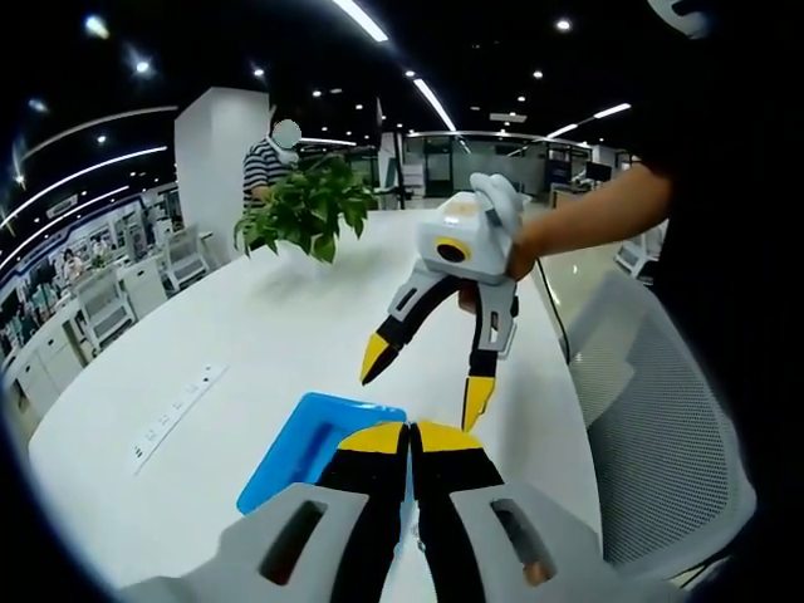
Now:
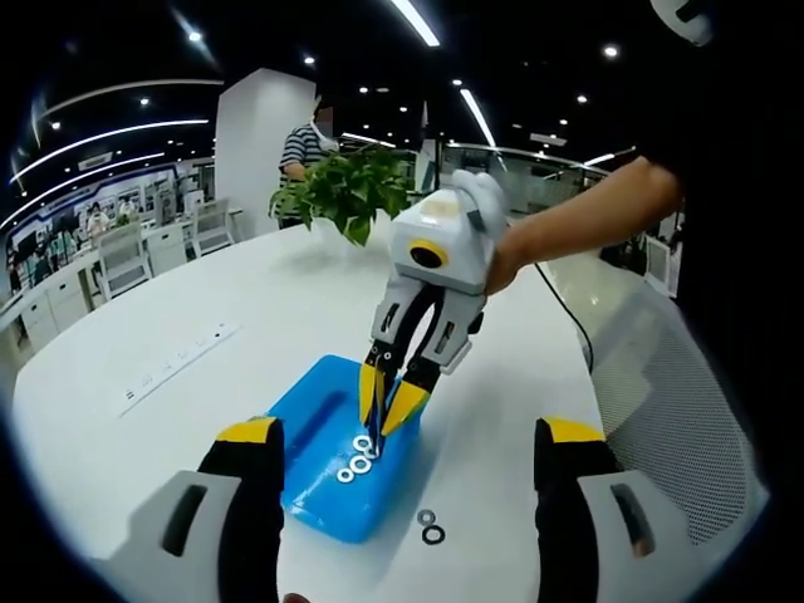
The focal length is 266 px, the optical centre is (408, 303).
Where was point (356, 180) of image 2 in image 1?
[313, 199]
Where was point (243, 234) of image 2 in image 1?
[216, 257]
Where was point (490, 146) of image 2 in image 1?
[451, 131]
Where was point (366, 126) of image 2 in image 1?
[324, 128]
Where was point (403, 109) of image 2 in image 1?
[359, 107]
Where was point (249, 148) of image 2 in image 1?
[210, 170]
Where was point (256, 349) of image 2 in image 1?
[245, 389]
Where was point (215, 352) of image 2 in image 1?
[207, 397]
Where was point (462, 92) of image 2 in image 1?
[416, 82]
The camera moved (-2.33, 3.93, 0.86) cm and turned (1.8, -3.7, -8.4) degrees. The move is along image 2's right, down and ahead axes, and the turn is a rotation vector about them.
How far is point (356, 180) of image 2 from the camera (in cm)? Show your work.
Match in image 1: (313, 199)
Lens distortion: too large to triangulate
Depth ≈ 58.7 cm
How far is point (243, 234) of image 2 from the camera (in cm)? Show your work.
Match in image 1: (216, 257)
Lens distortion: too large to triangulate
Depth ≈ 259.0 cm
